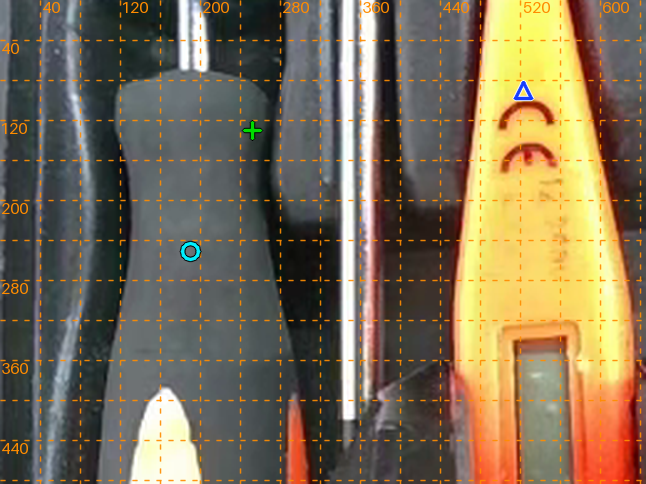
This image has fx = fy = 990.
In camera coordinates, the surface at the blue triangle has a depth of 100 millimeters.
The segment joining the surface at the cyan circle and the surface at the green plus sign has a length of 16 millimeters.
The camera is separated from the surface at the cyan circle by 114 millimeters.
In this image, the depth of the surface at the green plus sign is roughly 117 millimeters.
